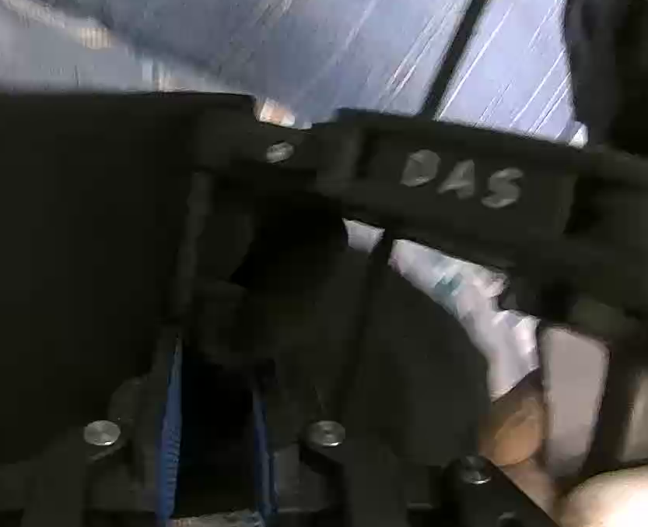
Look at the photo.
[request] Please tell me the depth of the surface at [103, 514] as seen from the camera. A rough figure will do. Reply in plain English.
[reply] About 63mm.
[request] For the surface at [519, 54] and the surface at [302, 118], how much farther from the camera is the first? A rough figure will do. Reply in plain English.
[reply] The surface at [519, 54] sits 77mm further back.
[request] nearer the camera? the surface at [211, 14] or the surface at [307, 512]
Reply in plain English.
[reply] The surface at [307, 512], by the look of it.
[request] Please tell me the depth of the surface at [370, 24] as seen from the camera. A rough figure will do. Reply in plain English.
[reply] It's roughly 374mm from the lens.
[request] The surface at [492, 330]: less than 800mm from camera?
[reply] Yes
